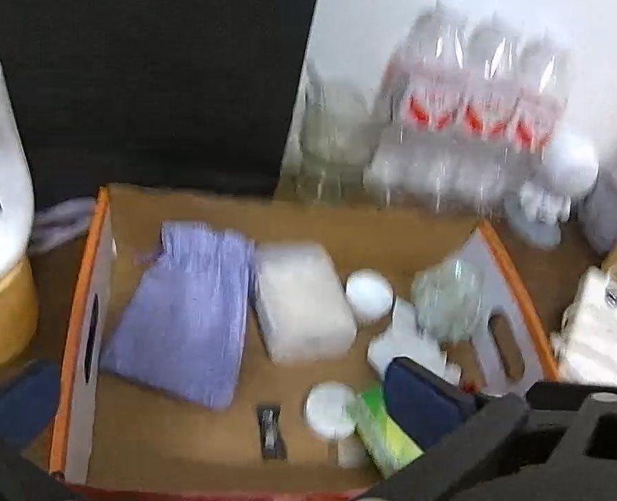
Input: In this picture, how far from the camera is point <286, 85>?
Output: About 0.372 m.
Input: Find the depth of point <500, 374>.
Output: About 0.396 m.
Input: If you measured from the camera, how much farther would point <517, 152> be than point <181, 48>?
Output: About 0.174 m.
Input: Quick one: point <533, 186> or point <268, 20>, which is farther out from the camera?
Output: Point <533, 186>.
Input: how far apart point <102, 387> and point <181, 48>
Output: About 0.248 m.
